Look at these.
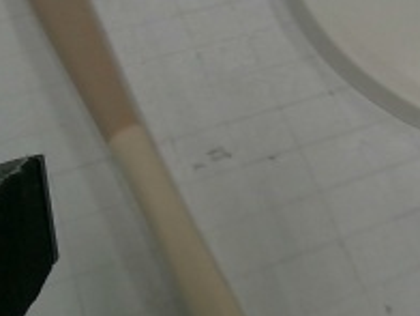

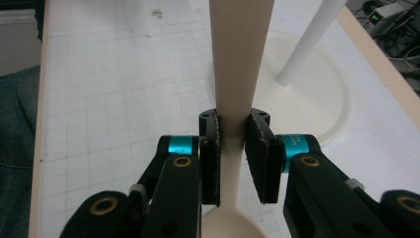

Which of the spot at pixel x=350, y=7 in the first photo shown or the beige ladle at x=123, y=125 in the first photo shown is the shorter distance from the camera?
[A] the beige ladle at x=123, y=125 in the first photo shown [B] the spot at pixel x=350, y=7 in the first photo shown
[A] the beige ladle at x=123, y=125 in the first photo shown
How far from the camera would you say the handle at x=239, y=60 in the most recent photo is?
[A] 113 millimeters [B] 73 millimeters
[B] 73 millimeters
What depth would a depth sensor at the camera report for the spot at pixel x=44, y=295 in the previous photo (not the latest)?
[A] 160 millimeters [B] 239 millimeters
[A] 160 millimeters
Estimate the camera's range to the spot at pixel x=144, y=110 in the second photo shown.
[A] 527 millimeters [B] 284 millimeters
[B] 284 millimeters
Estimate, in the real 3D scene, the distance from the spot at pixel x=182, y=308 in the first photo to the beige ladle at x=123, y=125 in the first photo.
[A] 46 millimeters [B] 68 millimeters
[B] 68 millimeters
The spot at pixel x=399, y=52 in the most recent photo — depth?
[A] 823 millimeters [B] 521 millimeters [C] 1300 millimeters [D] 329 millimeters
[C] 1300 millimeters
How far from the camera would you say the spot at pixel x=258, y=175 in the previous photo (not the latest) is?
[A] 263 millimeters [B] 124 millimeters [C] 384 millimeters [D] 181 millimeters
[D] 181 millimeters
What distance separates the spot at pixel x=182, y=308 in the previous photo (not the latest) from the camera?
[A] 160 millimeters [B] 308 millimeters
[A] 160 millimeters
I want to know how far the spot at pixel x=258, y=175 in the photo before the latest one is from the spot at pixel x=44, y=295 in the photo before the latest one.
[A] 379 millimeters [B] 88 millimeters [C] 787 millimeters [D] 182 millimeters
[B] 88 millimeters
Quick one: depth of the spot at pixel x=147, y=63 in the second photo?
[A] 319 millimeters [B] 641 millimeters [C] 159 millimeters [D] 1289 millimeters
[A] 319 millimeters
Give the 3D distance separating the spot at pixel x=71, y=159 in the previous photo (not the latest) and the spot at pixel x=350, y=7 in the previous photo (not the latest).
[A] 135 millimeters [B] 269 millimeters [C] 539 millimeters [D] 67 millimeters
[A] 135 millimeters
